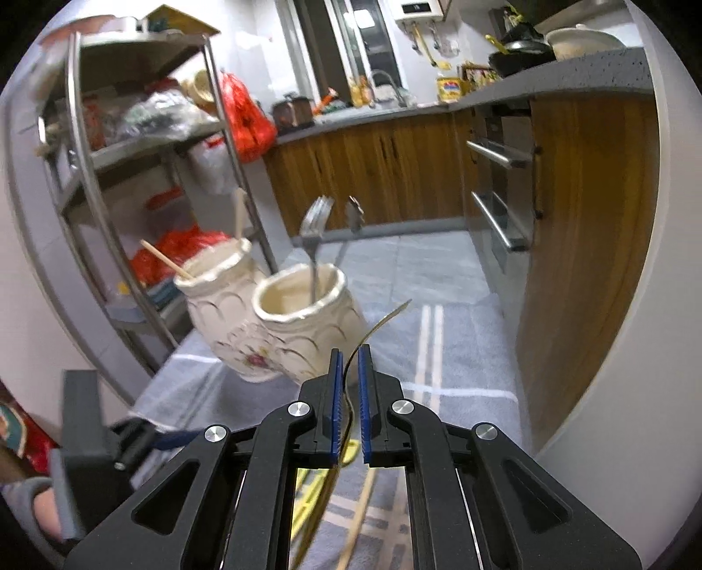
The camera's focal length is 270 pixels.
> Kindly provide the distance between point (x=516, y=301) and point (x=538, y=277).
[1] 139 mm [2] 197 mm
2
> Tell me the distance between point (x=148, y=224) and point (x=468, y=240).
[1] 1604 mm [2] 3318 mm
1
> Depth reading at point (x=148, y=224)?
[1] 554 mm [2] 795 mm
2
